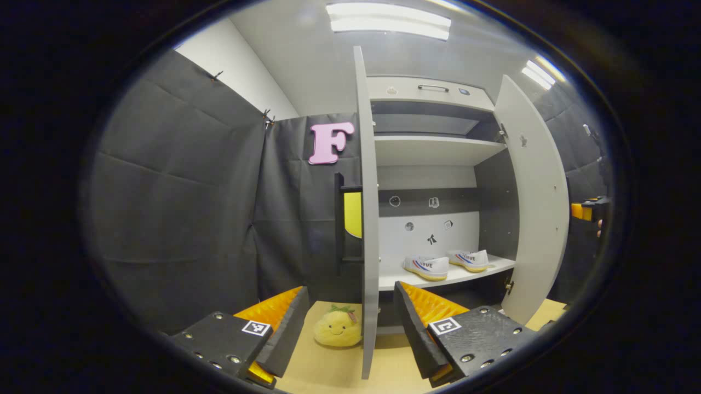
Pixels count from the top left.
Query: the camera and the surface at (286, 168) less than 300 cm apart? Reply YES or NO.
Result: YES
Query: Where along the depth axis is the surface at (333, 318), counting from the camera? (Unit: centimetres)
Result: 53.7 cm
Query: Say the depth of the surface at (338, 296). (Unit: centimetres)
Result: 98.1 cm
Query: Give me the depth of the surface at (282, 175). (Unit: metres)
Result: 1.131 m
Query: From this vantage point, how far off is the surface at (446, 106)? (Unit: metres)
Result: 0.522 m
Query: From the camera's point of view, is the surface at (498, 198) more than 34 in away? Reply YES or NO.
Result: NO
